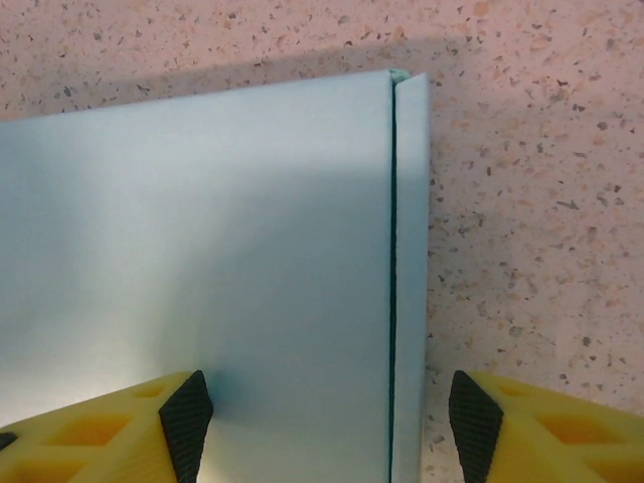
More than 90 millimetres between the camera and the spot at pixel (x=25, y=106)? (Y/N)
Y.
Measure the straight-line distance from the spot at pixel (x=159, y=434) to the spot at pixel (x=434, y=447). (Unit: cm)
About 8.6 centimetres apart.
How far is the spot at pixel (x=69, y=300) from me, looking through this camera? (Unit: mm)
Looks like 109 millimetres.
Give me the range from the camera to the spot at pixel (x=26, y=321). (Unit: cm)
Estimated at 11.5 centimetres.
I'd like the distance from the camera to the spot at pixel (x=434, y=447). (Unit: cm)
The spot at pixel (x=434, y=447) sits about 12.0 centimetres away.
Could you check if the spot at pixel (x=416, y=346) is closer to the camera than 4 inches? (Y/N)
Y.
